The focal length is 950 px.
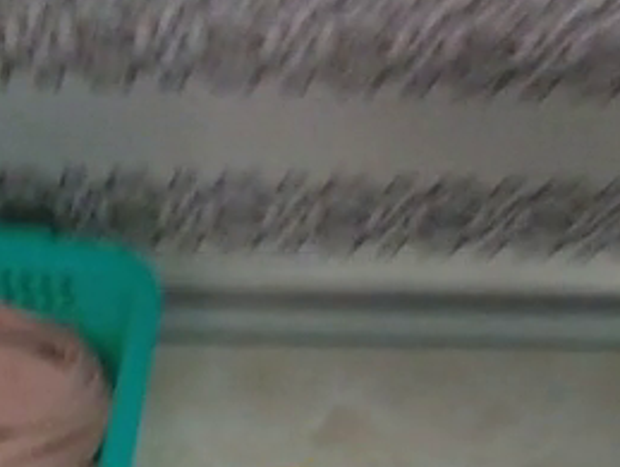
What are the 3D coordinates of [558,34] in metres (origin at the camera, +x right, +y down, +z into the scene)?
(0.115, -0.092, 0.430)

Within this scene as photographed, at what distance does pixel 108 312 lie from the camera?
0.483 m

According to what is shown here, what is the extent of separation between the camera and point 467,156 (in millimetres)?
498

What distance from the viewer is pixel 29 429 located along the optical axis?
48.3cm

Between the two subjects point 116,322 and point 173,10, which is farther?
point 116,322

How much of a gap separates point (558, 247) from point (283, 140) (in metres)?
0.188

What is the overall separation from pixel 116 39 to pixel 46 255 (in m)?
0.120

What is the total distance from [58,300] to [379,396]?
7.50 inches

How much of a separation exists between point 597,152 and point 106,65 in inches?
10.10

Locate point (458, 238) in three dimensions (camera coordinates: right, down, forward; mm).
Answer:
(87, 2, 556)

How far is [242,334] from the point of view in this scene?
0.573m

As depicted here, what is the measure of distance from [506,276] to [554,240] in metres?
0.043

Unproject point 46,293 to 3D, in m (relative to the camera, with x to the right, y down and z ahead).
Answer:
(-0.136, 0.030, 0.490)

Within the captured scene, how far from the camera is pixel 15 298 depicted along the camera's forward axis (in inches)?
19.40

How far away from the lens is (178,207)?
1.747 ft

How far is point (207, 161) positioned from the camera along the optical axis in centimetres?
50.2

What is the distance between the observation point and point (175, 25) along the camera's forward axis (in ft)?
1.399

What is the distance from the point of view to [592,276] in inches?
23.09

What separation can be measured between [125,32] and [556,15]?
19.6 centimetres

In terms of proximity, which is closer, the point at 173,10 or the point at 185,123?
the point at 173,10
